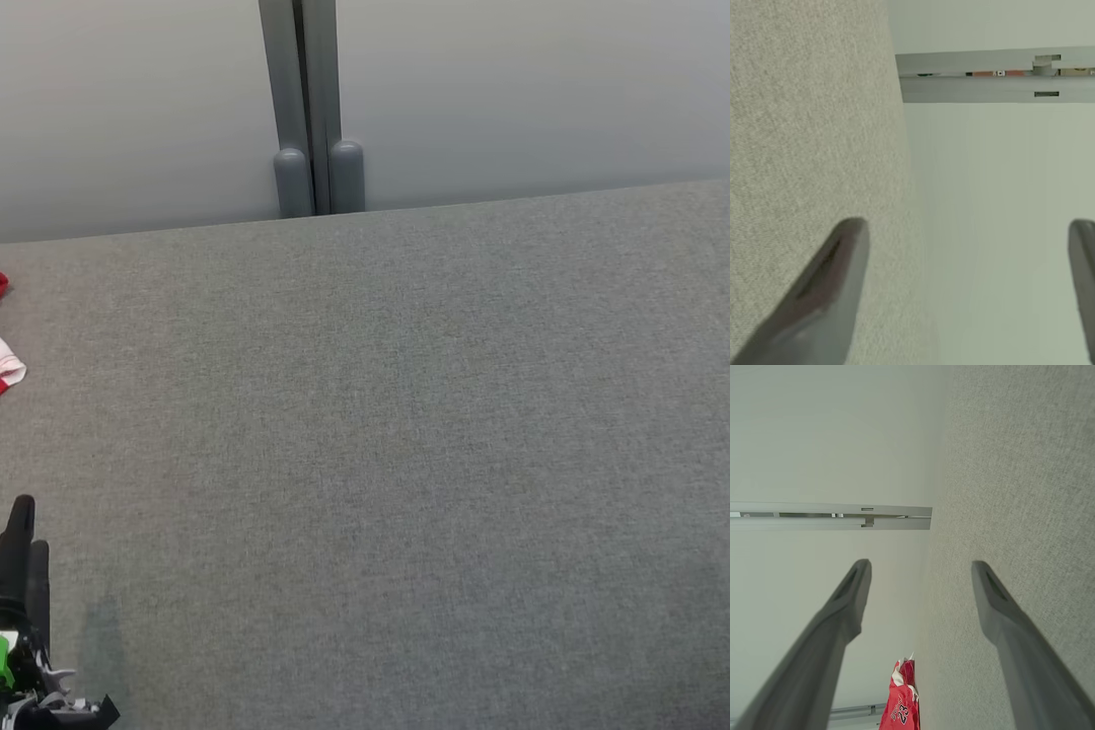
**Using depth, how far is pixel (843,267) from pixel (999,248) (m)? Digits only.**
0.806

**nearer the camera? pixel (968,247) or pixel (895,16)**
pixel (895,16)

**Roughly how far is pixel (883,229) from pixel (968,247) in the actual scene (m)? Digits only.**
0.553

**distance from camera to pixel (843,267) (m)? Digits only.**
0.091

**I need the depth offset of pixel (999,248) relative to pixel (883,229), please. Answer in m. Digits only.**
0.519

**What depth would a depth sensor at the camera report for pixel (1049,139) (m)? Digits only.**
0.735

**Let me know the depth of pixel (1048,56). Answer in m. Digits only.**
0.669

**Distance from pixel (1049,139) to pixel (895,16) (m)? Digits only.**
0.283

